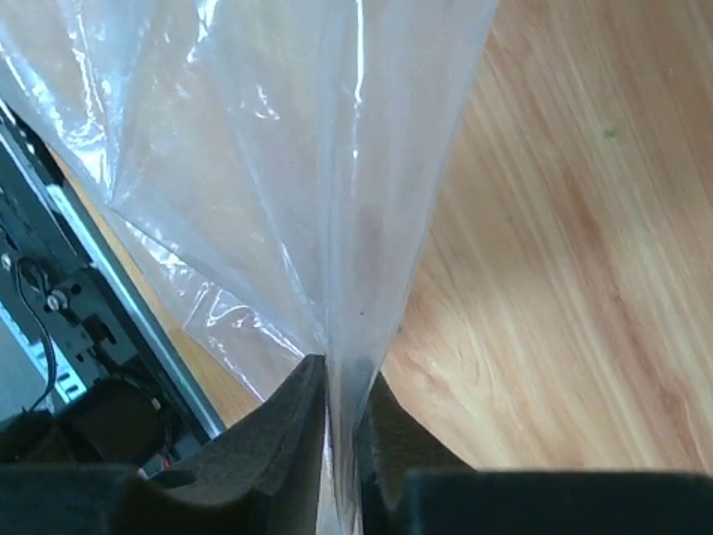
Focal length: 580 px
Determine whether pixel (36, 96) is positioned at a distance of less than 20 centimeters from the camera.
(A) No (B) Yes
(A) No

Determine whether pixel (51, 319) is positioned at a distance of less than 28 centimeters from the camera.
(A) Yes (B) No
(B) No

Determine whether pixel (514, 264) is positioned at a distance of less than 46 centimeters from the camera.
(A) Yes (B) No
(A) Yes

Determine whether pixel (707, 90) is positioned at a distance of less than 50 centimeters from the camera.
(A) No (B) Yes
(B) Yes

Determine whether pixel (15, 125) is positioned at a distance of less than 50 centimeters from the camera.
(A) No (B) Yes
(B) Yes

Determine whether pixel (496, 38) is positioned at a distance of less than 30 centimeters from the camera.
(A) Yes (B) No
(A) Yes

